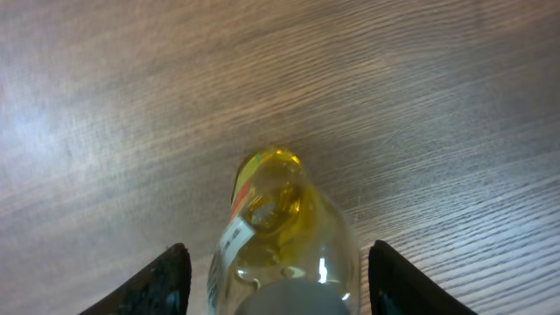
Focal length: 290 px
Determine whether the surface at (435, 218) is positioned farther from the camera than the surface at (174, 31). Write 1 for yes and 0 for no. 1
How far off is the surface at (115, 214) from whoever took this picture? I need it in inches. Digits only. 7.9
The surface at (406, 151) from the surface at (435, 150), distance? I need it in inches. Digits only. 0.9
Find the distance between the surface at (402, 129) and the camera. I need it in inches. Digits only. 8.2
